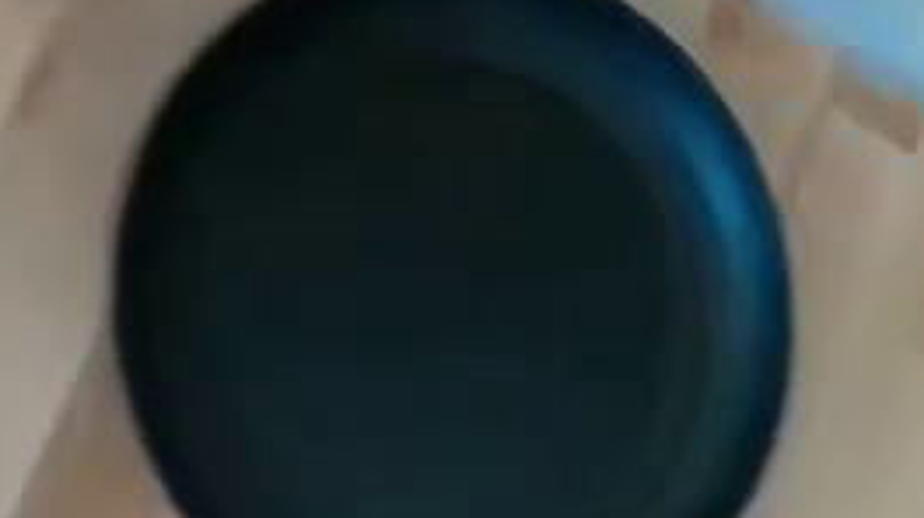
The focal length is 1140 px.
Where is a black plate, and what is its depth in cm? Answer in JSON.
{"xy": [456, 260], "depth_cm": 32.6}
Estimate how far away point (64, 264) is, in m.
0.298
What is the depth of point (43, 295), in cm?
29.5
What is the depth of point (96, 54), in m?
0.303
